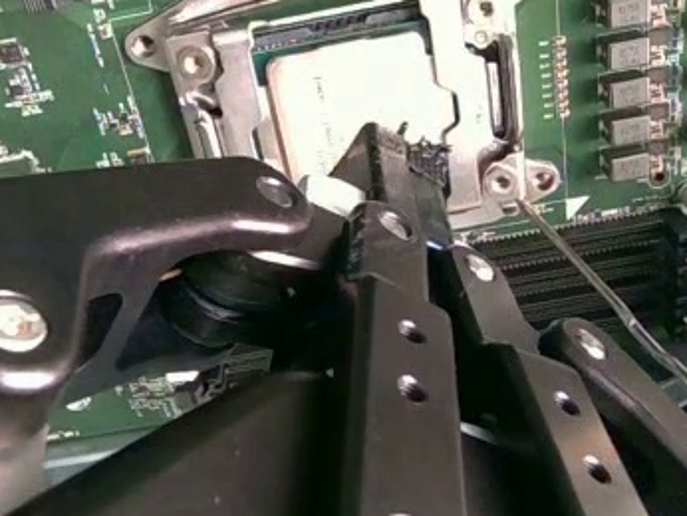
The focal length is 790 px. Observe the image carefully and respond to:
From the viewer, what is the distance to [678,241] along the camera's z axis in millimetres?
216

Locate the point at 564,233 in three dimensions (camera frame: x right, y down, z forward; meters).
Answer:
(0.062, -0.007, 0.222)

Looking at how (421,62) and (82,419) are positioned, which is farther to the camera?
(82,419)

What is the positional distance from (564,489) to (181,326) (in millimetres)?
55

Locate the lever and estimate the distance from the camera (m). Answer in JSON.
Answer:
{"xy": [606, 298], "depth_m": 0.225}

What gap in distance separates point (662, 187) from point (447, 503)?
0.17 m

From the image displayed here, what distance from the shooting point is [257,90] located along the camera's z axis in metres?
0.19

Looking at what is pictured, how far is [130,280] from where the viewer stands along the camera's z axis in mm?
95

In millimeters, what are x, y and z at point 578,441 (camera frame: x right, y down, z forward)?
(27, 21, 90)

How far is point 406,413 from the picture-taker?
82mm

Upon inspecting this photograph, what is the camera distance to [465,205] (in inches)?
8.17

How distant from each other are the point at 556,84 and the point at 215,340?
0.414 ft

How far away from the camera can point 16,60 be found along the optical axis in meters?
0.19

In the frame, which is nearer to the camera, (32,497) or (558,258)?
(32,497)

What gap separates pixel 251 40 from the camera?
0.18 m

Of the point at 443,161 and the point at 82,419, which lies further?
the point at 82,419

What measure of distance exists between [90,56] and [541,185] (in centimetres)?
12.2

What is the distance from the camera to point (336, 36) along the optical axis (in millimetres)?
186
